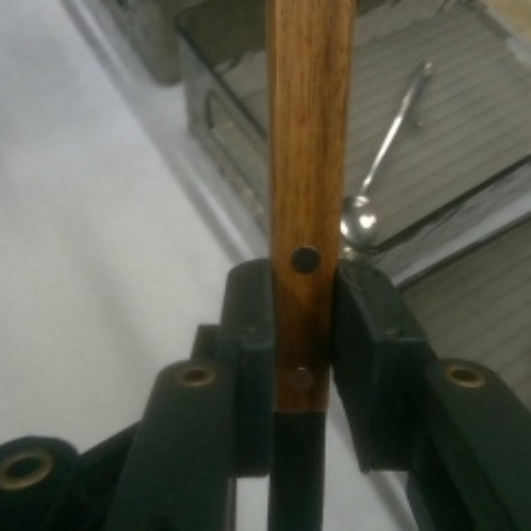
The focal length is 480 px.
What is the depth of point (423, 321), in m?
0.255
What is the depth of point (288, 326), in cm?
9.2
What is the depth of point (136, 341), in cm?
24.2
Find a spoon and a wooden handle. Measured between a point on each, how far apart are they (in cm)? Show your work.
Spoon: pixel (357, 224), depth ≈ 27.8 cm
Wooden handle: pixel (308, 23), depth ≈ 7.4 cm
Difference in the image plane ≈ 5.0 cm
Depth difference = 27.8 − 7.4 = 20.4 cm
Straight-line distance = √(difference in the image plane² + depth difference²) = √(5.0² + 20.4²) = 21.0 cm
